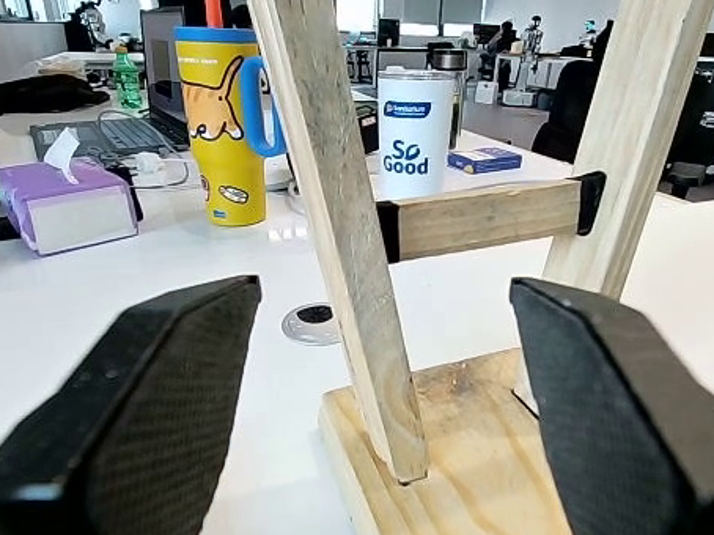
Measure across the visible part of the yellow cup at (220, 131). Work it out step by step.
Actual size ≈ 20.8 cm
Edge pixels: (216, 28), (225, 225)
Apparent size = sqrt((225 - 216)^2 + (225 - 28)^2) = 197 px
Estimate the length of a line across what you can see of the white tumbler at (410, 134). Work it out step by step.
Actual size ≈ 7.8 cm
Edge pixels: (379, 134), (449, 134)
Apparent size = 449 - 379 = 70 px
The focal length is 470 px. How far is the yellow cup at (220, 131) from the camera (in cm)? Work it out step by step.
Distance from the camera = focal length * actual size / apparent size = 470 * 20.8 / 197 = 49.6 cm
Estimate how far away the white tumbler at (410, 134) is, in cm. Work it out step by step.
Distance from the camera = focal length * actual size / apparent size = 470 * 7.8 / 70 = 52.4 cm
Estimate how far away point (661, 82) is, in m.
0.203
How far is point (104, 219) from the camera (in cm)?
49.9
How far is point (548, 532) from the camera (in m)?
0.194
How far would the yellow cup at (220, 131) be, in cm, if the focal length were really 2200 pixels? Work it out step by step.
Distance from the camera = focal length * actual size / apparent size = 2200 * 20.8 / 197 = 232.3 cm
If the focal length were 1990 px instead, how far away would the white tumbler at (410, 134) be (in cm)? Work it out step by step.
Distance from the camera = focal length * actual size / apparent size = 1990 * 7.8 / 70 = 221.7 cm
